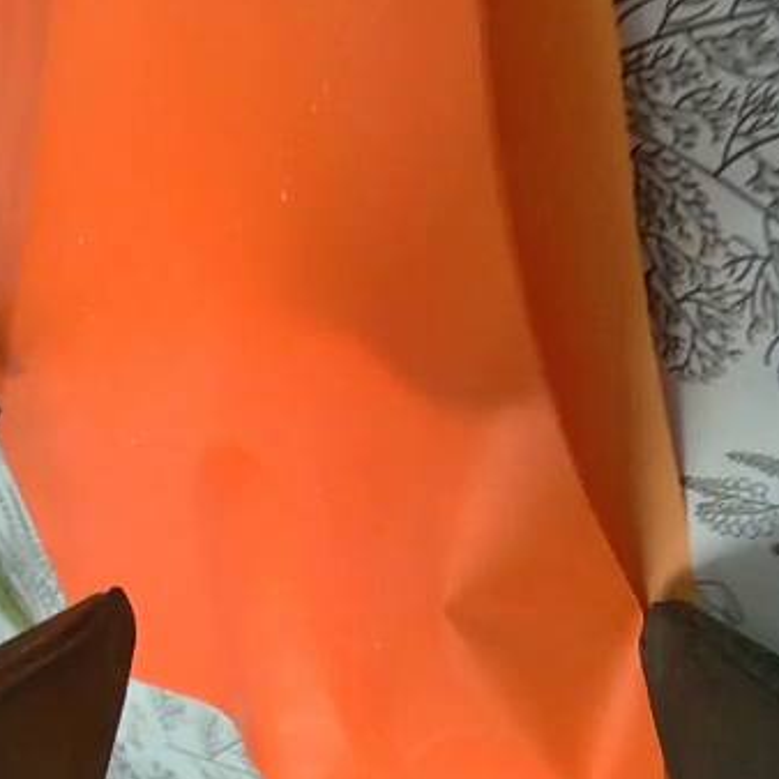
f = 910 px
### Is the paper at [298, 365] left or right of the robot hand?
Left!

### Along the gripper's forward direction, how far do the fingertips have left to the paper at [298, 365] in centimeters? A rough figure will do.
Approximately 6 cm.

